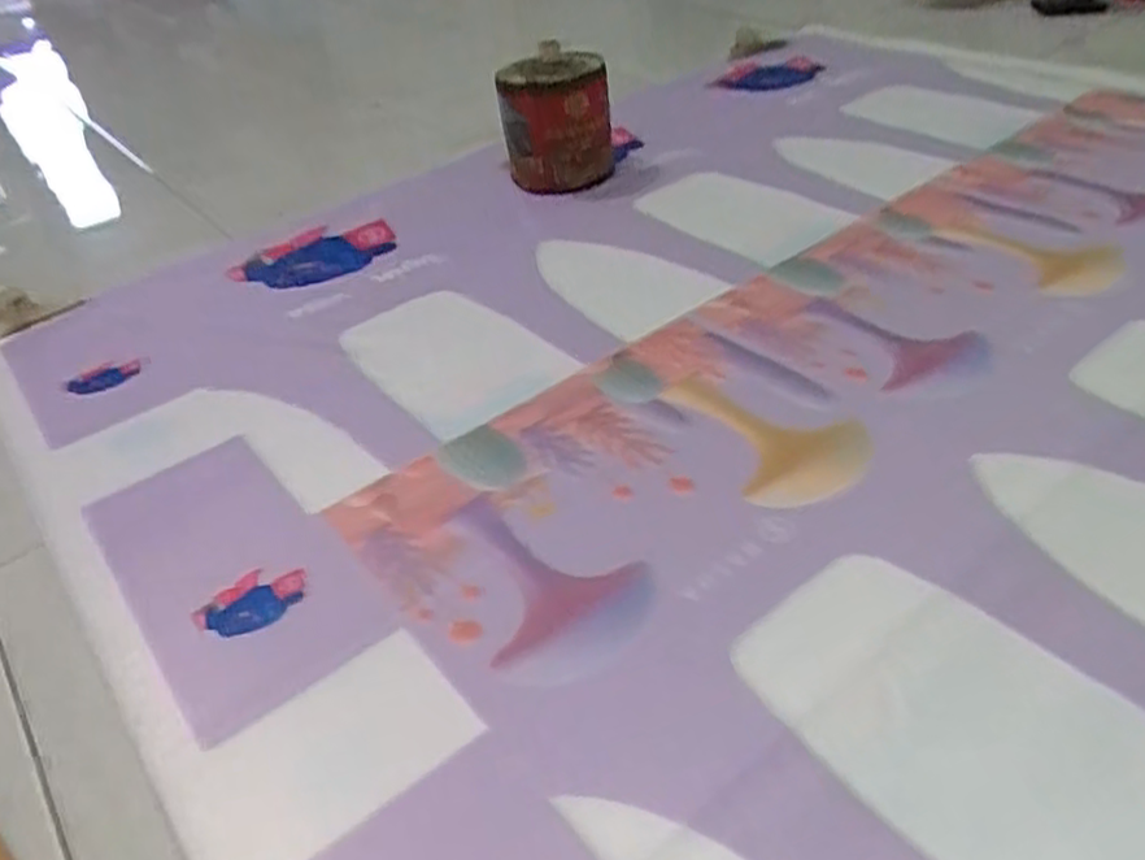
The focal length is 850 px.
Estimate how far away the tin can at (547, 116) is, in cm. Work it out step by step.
Edge pixels: (554, 40), (554, 194)
Actual span: about 20.5 cm
Apparent span = 194 - 40 = 154 px
Distance = focal length * actual span / apparent span = 850 * 20.5 / 154 = 113.1 cm
